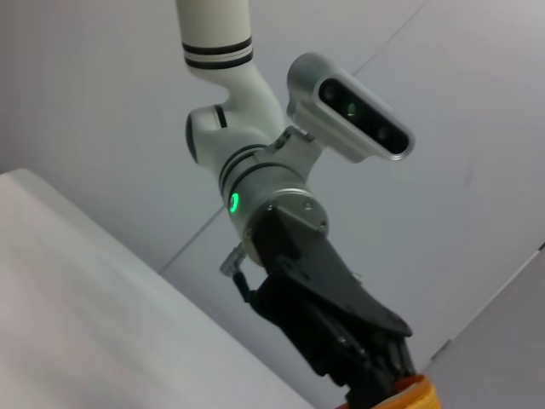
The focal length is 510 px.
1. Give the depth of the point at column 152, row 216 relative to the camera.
826 millimeters
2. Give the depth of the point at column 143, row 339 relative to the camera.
599 millimeters
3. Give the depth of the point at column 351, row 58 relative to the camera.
807 millimeters
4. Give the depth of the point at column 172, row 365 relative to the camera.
607 millimeters
